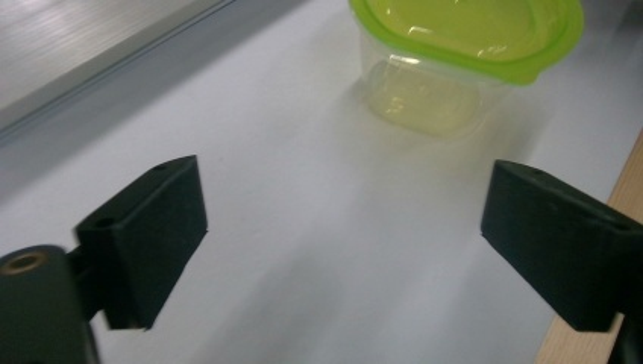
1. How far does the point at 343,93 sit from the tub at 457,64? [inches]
roughly 3.2 in
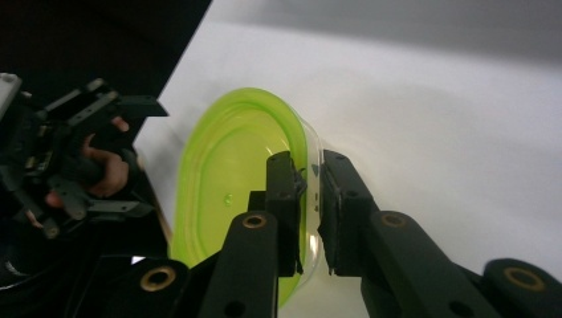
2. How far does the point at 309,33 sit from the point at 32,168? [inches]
roughly 9.3 in
